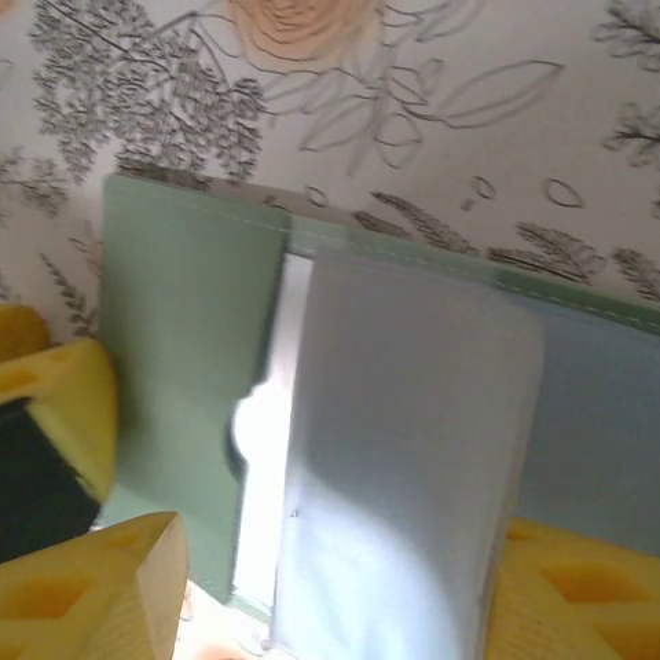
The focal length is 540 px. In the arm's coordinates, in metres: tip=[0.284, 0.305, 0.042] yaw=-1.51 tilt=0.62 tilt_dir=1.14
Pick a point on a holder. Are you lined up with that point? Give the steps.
Holder: at (176, 358)
Going straight down, the gripper lands at: (348, 507)
Gap right in the picture ≈ -0.058 m
Gap up in the picture ≈ 0.021 m
Picture right, in the arm's axes = (cos(yaw), sin(yaw)) = (cos(-1.51), sin(-1.51)) = (0.061, -0.998)
Picture up, in the arm's axes = (-sin(yaw), cos(yaw)) = (0.998, 0.061)
Move = gap right × picture right + gap up × picture up = -0.058 × (0.061, -0.998) + 0.021 × (0.998, 0.061) = (0.017, 0.059) m
Goal = tip + move = (0.284, 0.305) + (0.017, 0.059) = (0.301, 0.364) m
Length of the move = √(0.017² + 0.059²) = 0.061 m
Lined up (within 0.02 m)? 0.061 ≥ 0.02, so no
